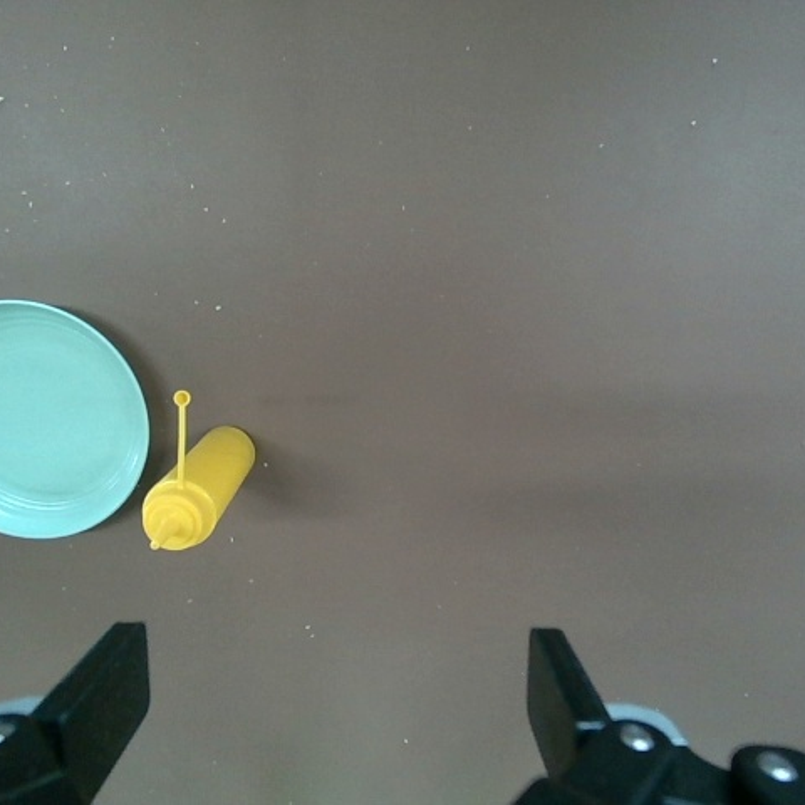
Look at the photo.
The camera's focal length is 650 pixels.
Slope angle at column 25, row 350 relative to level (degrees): 6 degrees
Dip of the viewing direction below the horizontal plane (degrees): 78 degrees
